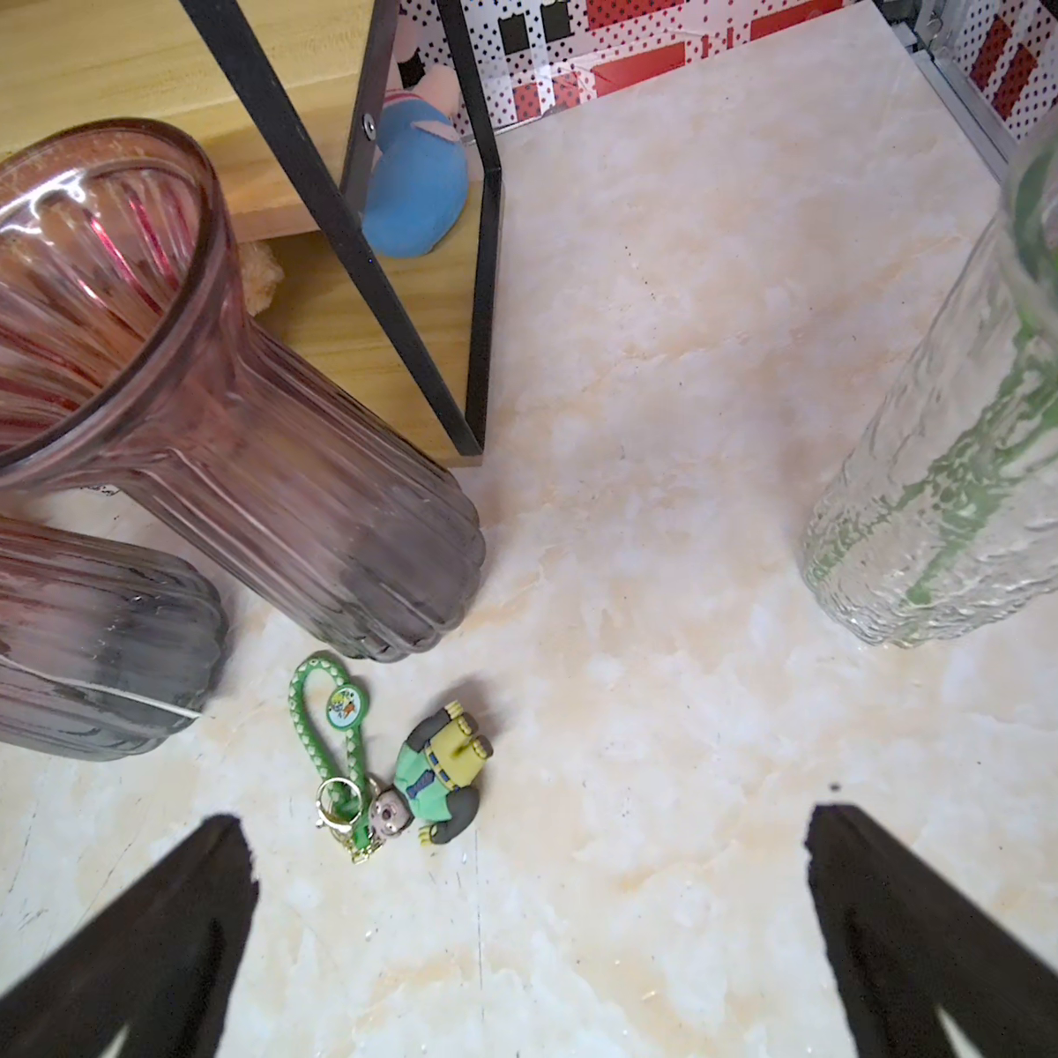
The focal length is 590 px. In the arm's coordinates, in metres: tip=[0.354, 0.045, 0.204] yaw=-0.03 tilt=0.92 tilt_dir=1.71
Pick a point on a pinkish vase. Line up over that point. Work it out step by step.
Pinkish vase: at (40, 605)
Going straight down, the gripper lands at: (619, 834)
Error right in the picture ≈ -0.221 m
Error up in the picture ≈ 0.076 m
Picture right, in the arm's axes = (cos(yaw), sin(yaw)) = (cos(-0.03), sin(-0.03)) = (1.000, -0.030)
Picture up, in the arm's axes = (-sin(yaw), cos(yaw)) = (0.030, 1.000)
Move = error right × picture right + error up × picture up = -0.221 × (1.000, -0.030) + 0.076 × (0.030, 1.000) = (-0.219, 0.083) m
Target = tip + move = (0.354, 0.045) + (-0.219, 0.083) = (0.135, 0.128) m
Distance to move = √((-0.219)² + 0.083²) = 0.234 m
Lined up to begin with (within 0.02 m)? 0.234 ≥ 0.02, so no
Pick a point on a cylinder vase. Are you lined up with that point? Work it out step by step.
Cylinder vase: at (984, 477)
Going straight down, the gripper lands at: (619, 834)
Error right in the picture ≈ 0.105 m
Error up in the picture ≈ 0.078 m
Picture right, in the arm's axes = (cos(yaw), sin(yaw)) = (cos(-0.03), sin(-0.03)) = (1.000, -0.030)
Picture up, in the arm's axes = (-sin(yaw), cos(yaw)) = (0.030, 1.000)
Move = error right × picture right + error up × picture up = 0.105 × (1.000, -0.030) + 0.078 × (0.030, 1.000) = (0.107, 0.075) m
Target = tip + move = (0.354, 0.045) + (0.107, 0.075) = (0.461, 0.120) m
Distance to move = √(0.107² + 0.075²) = 0.131 m
Lined up (within 0.02 m)? 0.131 ≥ 0.02, so no
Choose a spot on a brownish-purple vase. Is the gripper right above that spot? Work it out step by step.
Brownish-purple vase: at (296, 495)
Going straight down, the gripper lands at: (619, 834)
Error right in the picture ≈ -0.088 m
Error up in the picture ≈ 0.093 m
Picture right, in the arm's axes = (cos(yaw), sin(yaw)) = (cos(-0.03), sin(-0.03)) = (1.000, -0.030)
Picture up, in the arm's axes = (-sin(yaw), cos(yaw)) = (0.030, 1.000)
Move = error right × picture right + error up × picture up = -0.088 × (1.000, -0.030) + 0.093 × (0.030, 1.000) = (-0.085, 0.096) m
Target = tip + move = (0.354, 0.045) + (-0.085, 0.096) = (0.269, 0.141) m
Distance to move = √((-0.085)² + 0.096²) = 0.128 m
Lined up (within 0.02 m)? 0.128 ≥ 0.02, so no
